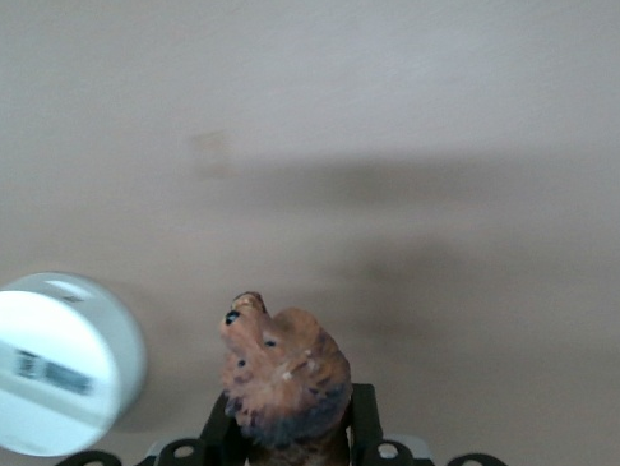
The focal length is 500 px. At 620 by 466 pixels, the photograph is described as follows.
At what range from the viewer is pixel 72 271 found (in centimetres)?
34.3

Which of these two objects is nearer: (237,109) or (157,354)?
(237,109)

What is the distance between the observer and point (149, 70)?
303 millimetres

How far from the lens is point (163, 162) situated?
0.315m

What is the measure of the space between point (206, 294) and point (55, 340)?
9.7cm

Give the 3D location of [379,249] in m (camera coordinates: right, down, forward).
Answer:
(0.044, 0.010, 0.310)

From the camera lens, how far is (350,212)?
0.307 m

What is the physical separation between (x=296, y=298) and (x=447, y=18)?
192 mm

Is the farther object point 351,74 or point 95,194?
point 95,194

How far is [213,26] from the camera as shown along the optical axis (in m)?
0.291

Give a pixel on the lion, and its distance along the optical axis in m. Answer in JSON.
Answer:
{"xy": [283, 379], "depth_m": 0.123}

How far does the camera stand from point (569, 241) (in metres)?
0.292

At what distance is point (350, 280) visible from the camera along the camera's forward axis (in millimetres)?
317

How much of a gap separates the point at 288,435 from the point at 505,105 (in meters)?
0.232

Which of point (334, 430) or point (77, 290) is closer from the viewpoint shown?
point (334, 430)

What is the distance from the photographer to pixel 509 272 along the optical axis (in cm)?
30.2

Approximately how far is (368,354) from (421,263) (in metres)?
0.071

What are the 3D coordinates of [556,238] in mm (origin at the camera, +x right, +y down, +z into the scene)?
(149, 3, 293)
